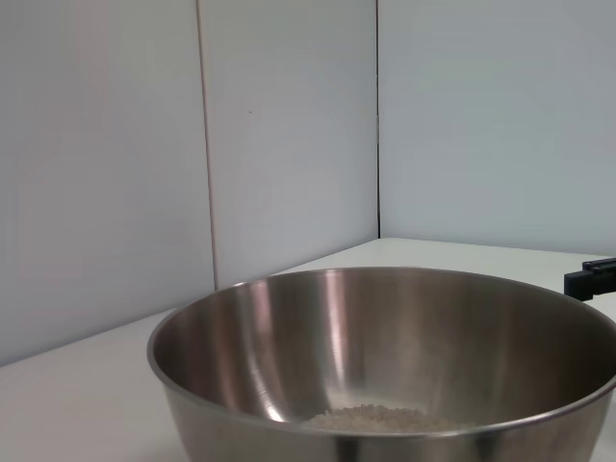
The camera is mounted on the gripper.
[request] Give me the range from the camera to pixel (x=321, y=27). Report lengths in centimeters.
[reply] 81.1 cm
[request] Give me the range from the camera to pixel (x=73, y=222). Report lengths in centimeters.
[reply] 53.0 cm
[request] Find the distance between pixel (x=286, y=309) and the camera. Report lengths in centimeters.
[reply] 38.1 cm
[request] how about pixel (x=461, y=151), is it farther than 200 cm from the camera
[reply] nope
